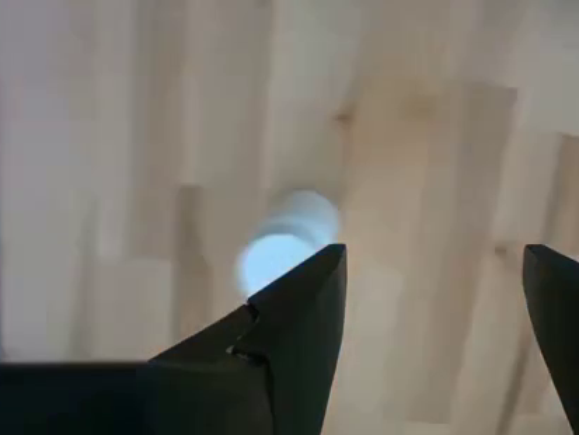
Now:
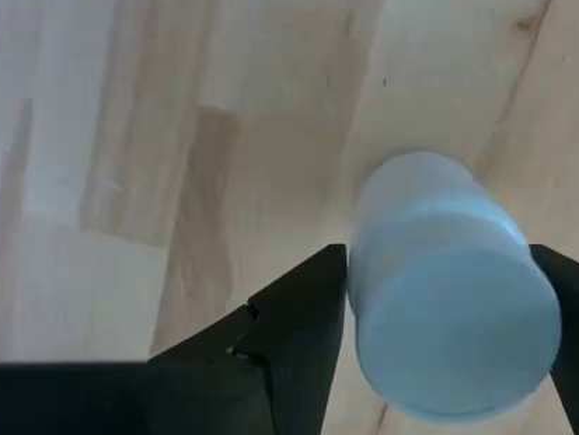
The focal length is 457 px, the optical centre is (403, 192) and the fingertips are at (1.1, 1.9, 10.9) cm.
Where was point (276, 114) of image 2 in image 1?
[221, 182]
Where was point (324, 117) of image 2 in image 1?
[246, 179]
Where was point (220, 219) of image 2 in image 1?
[199, 242]
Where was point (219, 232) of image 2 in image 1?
[198, 251]
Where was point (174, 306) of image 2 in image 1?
[180, 295]
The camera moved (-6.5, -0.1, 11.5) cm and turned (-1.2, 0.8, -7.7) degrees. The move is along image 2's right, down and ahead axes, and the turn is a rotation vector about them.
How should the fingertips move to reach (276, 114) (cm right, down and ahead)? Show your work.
In image 1: (221, 182)
Lens distortion: small
Without the rotation = (221, 182) rotated by (1.2, -0.8, 7.7) degrees = (217, 147)
Parallax in x = 217 − 276 = -59 px
Pixels from centre = 217 − 403 = -186 px
Depth = (focal length × move right − pixels from centre × move ahead) ÷ parallax = (457 × (-6.5) − (-186) × 11.5) ÷ (-59) = (-2970.5 − (-2139)) ÷ (-59) = -831.5 ÷ (-59) = 14.1 cm
Right of the camera = (x − centre x) × depth ÷ focal length = (276 − 403) × 14.1 ÷ 457 = -3.9 cm
Down from the camera = (y − centre y) × depth ÷ focal length = (114 − 192) × 14.1 ÷ 457 = -2.4 cm
Offset = (right, down, depth) − fingertips = (-3.9, -2.4, 14.1) − (1.1, 1.9, 10.9) = (-5.0, -4.3, 3.2) cm
Would the fingertips close on that exact spot? no
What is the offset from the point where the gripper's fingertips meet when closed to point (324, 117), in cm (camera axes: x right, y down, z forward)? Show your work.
In image 1: (246, 179)
Lens distortion: small
Without the rotation = (246, 179) rotated by (1.2, -0.8, 7.7) degrees = (242, 148)
Parallax in x = 242 − 324 = -82 px
Pixels from centre = 242 − 403 = -161 px
Depth = (focal length × move right − pixels from centre × move ahead) ÷ parallax = (457 × (-6.5) − (-161) × 11.5) ÷ (-82) = (-2970.5 − (-1851.5)) ÷ (-82) = -1119 ÷ (-82) = 13.6 cm
Right of the camera = (x − centre x) × depth ÷ focal length = (324 − 403) × 13.6 ÷ 457 = -2.4 cm
Down from the camera = (y − centre y) × depth ÷ focal length = (117 − 192) × 13.6 ÷ 457 = -2.2 cm
Offset = (right, down, depth) − fingertips = (-2.4, -2.2, 13.6) − (1.1, 1.9, 10.9) = (-3.5, -4.1, 2.7) cm
Would the fingertips close on that exact spot? no
